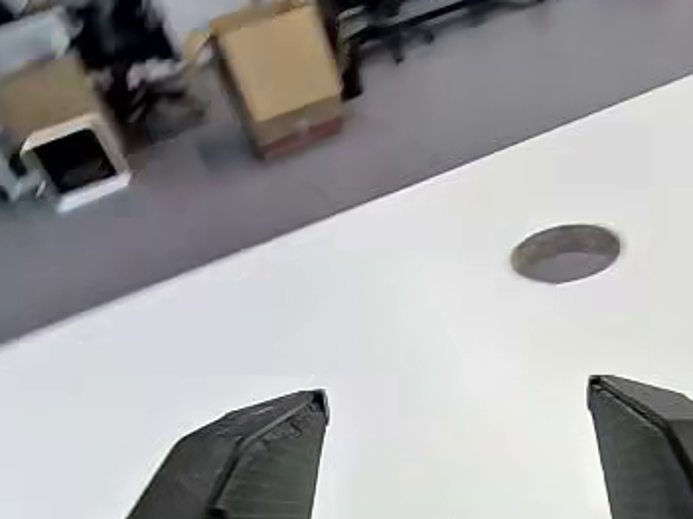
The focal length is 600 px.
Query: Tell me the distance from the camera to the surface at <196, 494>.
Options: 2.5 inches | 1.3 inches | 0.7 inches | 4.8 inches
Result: 2.5 inches
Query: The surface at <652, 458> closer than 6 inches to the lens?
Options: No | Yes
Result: Yes
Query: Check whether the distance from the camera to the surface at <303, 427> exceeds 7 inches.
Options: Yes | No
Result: No
